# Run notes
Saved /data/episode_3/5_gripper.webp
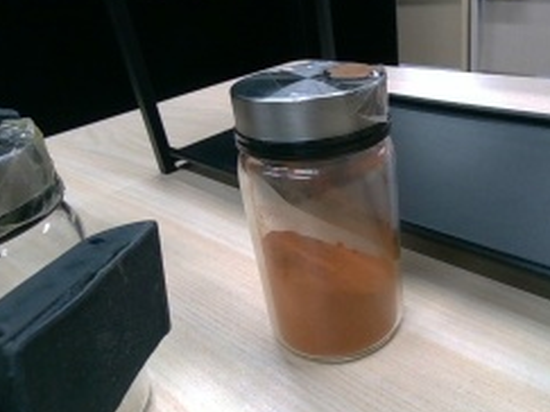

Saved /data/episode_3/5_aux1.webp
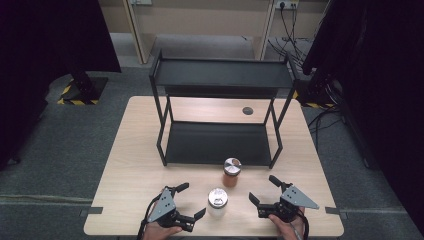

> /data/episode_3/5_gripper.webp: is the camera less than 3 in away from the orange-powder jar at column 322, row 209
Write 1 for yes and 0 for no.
0
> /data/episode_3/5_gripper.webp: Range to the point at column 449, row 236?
about 10.6 in
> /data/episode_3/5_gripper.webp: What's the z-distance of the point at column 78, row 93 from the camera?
about 42.1 in
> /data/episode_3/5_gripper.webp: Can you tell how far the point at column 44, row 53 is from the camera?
about 40.1 in
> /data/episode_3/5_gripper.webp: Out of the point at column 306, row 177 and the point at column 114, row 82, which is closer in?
the point at column 306, row 177
